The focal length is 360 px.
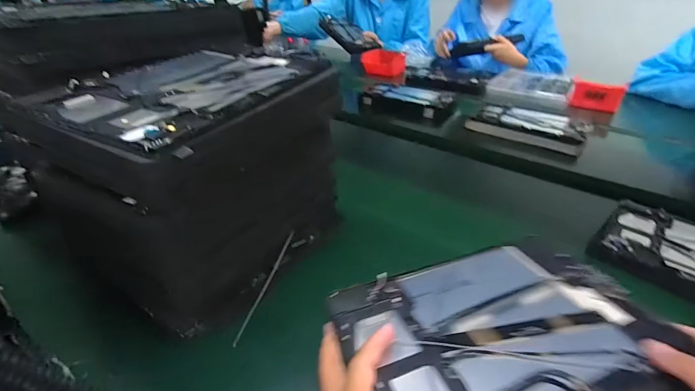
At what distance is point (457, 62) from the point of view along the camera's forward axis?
1479mm

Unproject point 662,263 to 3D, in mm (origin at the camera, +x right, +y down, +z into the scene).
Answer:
(383, 83, 432)

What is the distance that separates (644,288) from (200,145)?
1.714 feet

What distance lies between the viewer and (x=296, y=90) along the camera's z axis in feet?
1.094

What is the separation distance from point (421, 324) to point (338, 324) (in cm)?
6.3

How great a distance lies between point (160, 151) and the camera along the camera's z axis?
0.758ft

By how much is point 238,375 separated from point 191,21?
0.382 meters

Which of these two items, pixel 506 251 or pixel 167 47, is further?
pixel 167 47

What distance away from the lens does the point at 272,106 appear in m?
0.310

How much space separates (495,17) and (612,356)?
140.9cm

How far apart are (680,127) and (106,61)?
1.317m

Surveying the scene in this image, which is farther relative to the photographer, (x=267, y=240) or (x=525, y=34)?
(x=525, y=34)

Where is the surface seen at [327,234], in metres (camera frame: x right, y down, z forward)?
(-0.026, 0.051, 0.470)

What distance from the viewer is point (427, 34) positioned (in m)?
1.516

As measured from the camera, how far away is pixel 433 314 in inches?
10.95

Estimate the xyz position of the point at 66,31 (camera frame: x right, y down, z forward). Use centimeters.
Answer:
(-25.3, -14.8, 32.9)

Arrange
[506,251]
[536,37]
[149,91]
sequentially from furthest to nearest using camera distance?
[536,37]
[506,251]
[149,91]

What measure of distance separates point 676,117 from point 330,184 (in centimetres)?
108.9

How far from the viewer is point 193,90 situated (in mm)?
315

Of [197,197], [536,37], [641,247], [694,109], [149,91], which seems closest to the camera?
[197,197]

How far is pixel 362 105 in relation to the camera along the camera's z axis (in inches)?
40.12

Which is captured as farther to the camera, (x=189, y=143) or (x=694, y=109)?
(x=694, y=109)

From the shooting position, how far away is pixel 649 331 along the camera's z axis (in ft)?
0.865
